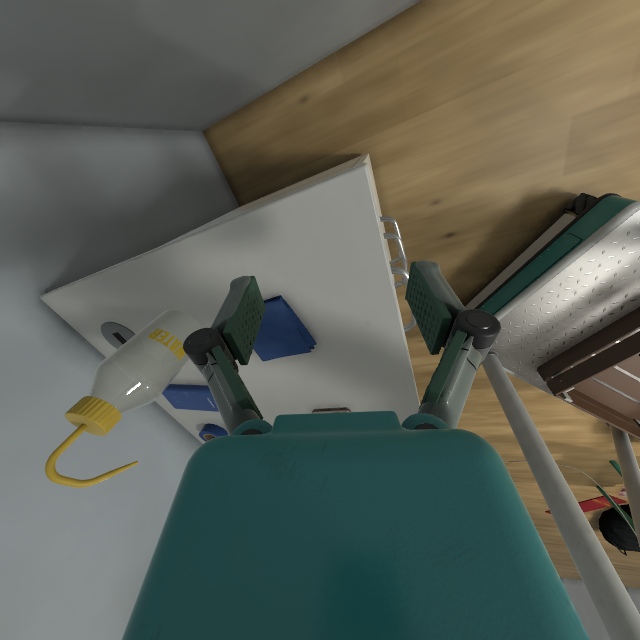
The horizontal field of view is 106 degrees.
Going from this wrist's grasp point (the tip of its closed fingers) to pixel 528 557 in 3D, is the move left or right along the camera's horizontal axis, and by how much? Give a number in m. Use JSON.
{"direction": "right", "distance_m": 0.025}

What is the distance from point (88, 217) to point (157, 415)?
0.439 meters

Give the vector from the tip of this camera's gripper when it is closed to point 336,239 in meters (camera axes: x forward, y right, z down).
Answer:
(0.116, 0.010, -0.068)

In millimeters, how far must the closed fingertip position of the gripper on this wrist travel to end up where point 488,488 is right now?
105

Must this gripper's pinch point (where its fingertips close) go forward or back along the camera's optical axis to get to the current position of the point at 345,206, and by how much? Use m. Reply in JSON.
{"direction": "forward", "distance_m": 0.095}

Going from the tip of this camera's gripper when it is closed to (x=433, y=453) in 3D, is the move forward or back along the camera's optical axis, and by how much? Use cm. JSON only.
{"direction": "back", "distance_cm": 8.6}

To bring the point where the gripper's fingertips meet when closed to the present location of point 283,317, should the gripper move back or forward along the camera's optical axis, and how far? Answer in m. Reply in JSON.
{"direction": "forward", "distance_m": 0.182}

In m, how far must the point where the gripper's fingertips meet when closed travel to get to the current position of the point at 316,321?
0.186

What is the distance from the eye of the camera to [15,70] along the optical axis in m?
0.320

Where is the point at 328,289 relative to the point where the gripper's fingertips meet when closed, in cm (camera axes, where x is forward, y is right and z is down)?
(15.3, 0.3, -2.0)

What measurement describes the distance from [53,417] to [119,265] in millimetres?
292

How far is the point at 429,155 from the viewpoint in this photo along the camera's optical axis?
2.553 feet

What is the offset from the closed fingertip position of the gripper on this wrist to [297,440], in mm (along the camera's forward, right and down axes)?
(-80, -12, 43)

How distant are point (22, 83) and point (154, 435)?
623mm

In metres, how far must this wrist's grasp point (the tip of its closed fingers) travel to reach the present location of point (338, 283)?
0.148

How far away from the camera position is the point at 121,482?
0.462 m

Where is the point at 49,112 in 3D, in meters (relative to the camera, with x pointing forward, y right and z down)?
(0.427, -0.478, -0.367)

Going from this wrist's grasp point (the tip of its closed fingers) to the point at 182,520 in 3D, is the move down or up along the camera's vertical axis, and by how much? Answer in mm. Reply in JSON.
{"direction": "down", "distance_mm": 54}

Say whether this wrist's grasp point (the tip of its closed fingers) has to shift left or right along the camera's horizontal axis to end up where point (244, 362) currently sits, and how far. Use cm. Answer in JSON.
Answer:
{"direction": "left", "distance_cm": 4.4}

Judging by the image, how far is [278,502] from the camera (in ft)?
0.151
